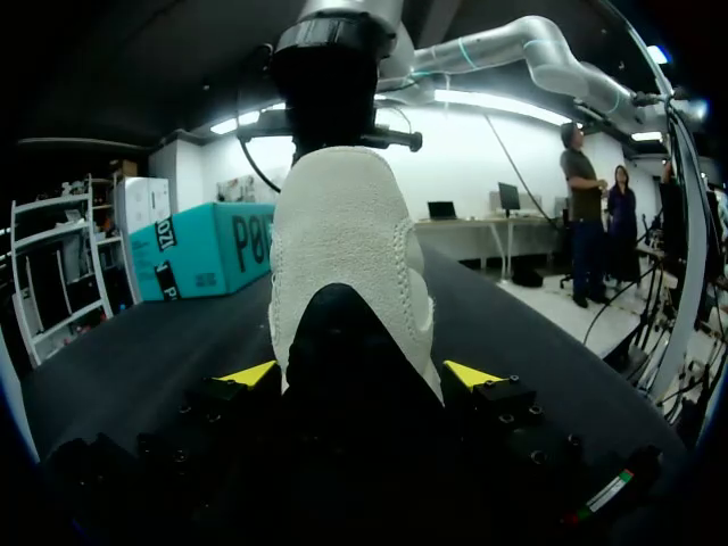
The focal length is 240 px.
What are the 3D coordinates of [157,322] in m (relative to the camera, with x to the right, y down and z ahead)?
(-0.306, 0.064, 0.257)

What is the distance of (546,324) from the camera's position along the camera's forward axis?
16.7cm

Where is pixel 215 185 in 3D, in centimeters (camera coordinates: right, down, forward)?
(-231.9, -147.1, 307.2)

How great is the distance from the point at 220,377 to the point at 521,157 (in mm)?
4170

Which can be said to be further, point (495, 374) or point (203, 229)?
point (203, 229)

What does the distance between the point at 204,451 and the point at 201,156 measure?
14.538 ft

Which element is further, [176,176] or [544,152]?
[544,152]

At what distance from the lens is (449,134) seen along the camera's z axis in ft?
9.163

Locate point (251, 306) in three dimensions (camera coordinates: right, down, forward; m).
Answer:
(-0.149, 0.037, 0.299)

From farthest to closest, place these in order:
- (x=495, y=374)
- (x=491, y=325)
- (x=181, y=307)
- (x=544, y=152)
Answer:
(x=544, y=152), (x=181, y=307), (x=491, y=325), (x=495, y=374)

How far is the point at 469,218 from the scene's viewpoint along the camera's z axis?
97.95 inches

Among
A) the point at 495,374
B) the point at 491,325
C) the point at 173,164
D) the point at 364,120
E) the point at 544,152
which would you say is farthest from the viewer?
the point at 544,152

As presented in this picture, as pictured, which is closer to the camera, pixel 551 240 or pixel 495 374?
pixel 495 374

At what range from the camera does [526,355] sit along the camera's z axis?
135 mm

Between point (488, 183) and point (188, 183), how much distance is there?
445.5 cm

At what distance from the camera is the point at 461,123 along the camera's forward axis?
8.972ft

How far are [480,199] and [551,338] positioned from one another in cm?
343.1

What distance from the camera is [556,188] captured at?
2.827 meters

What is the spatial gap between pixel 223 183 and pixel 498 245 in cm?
407.1

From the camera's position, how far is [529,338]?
155mm

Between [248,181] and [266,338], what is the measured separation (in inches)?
140.95

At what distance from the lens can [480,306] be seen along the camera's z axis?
0.748 feet

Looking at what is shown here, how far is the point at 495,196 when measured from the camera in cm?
295.3
